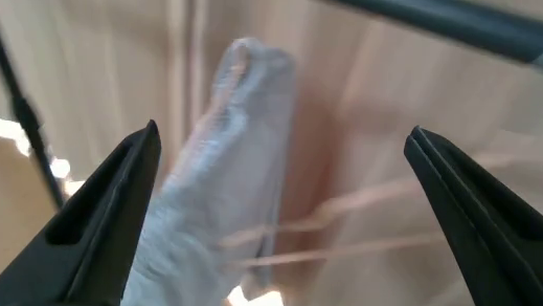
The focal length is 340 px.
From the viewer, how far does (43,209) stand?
1.13m

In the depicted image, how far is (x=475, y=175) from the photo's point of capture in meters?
0.12

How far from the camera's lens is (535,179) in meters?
0.42

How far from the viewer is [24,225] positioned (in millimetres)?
1063

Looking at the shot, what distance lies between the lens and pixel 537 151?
39.7 centimetres
